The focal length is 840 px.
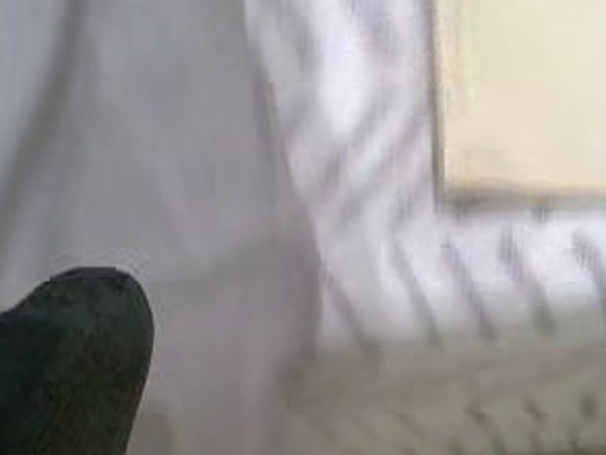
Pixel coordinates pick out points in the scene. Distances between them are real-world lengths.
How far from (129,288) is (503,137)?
0.083 metres

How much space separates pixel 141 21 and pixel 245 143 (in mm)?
28

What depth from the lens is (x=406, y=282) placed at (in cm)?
15.5

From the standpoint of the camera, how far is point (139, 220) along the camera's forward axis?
147 mm

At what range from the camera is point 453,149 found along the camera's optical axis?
0.156 m

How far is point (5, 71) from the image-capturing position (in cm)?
14.6

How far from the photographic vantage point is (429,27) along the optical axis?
0.522ft

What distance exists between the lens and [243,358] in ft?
0.511

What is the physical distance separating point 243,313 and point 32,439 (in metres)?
0.084

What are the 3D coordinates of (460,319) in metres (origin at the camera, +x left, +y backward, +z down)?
(-0.030, -0.158, 0.018)

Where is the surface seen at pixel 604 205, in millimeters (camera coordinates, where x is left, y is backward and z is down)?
(-58, -159, -4)

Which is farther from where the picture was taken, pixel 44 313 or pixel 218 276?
pixel 218 276

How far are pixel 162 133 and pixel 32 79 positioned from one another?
0.077 feet

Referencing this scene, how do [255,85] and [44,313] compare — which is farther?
[255,85]

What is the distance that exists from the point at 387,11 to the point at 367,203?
3.7 cm

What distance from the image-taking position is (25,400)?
0.232 feet

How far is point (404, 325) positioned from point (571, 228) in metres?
0.037

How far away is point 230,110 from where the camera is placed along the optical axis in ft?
0.499

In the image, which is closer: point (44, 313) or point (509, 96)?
point (44, 313)

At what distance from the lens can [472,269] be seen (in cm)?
15.6

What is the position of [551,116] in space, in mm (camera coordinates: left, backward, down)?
(-47, -158, -21)
